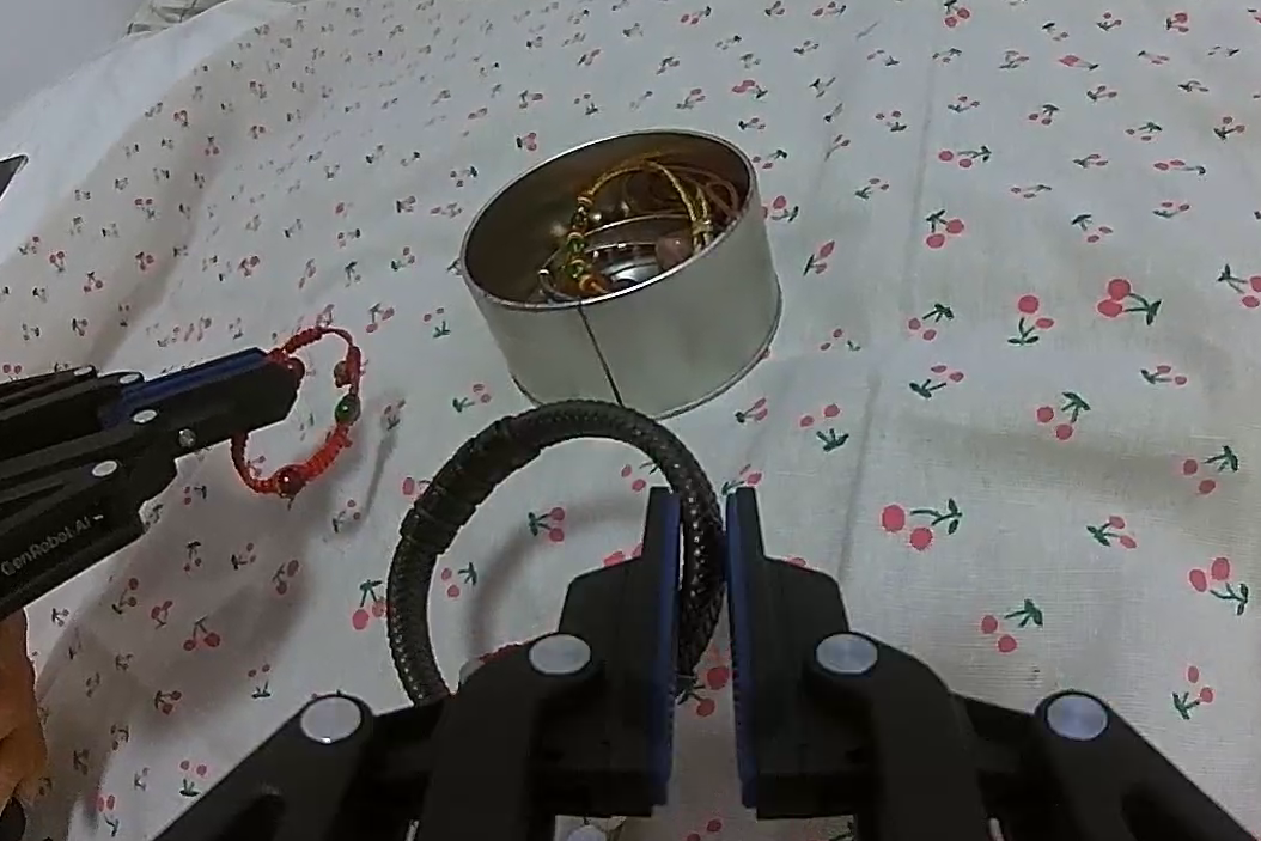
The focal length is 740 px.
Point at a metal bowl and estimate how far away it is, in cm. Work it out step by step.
Position in the image: (675, 333)
Endpoints: (481, 312), (768, 248)
Apparent size = √((768 − 481)² + (312 − 248)²) = 294 px
True size ≈ 8.7 cm
Depth = focal length × true size / apparent size = 740 × 8.7 / 294 = 21.9 cm
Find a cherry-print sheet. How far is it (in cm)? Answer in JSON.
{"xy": [1213, 354], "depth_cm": 15.2}
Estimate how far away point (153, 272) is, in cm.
39.0
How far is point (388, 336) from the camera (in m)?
0.278
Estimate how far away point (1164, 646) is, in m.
0.125
